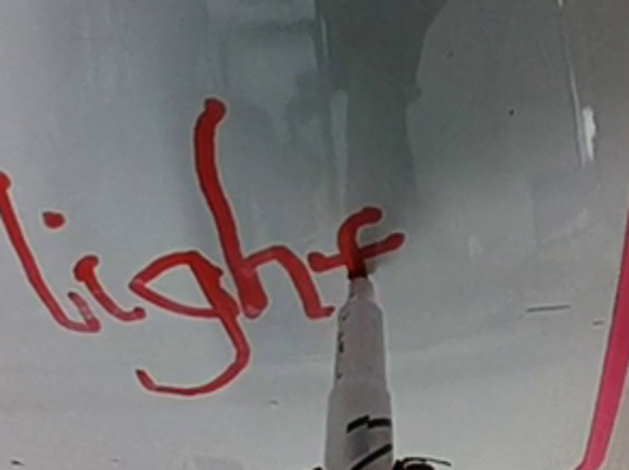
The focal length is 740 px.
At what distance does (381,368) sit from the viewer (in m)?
0.120

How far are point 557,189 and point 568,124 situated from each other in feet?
0.047

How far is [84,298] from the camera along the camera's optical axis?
16.0 centimetres

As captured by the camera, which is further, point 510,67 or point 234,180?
point 234,180

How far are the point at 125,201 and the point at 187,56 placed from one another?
0.037 metres

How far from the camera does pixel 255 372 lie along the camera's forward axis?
0.174 meters

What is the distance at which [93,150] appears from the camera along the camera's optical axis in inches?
5.00

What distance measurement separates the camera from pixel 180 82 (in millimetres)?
115

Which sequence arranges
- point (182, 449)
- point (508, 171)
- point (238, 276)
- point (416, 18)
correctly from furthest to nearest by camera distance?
point (182, 449), point (238, 276), point (508, 171), point (416, 18)

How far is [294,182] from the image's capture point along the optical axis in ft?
0.422

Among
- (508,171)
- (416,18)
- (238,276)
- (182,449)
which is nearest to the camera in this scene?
(416,18)

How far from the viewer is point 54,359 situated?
0.592 feet

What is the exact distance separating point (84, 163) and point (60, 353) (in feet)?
0.226

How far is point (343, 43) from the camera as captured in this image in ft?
0.352

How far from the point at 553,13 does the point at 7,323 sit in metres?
0.143

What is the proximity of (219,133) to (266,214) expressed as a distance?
0.066 ft

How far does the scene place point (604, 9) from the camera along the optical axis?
0.098 metres

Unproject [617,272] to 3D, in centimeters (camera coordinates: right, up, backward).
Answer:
(6.1, -0.9, -14.0)

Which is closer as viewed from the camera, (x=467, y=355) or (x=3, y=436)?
(x=467, y=355)

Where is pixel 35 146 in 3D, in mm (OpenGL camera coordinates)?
(-51, 15, -128)

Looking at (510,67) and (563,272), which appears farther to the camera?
(563,272)

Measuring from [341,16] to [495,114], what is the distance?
30 millimetres

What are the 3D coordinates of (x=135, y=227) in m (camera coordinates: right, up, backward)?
(-0.035, 0.001, -0.141)
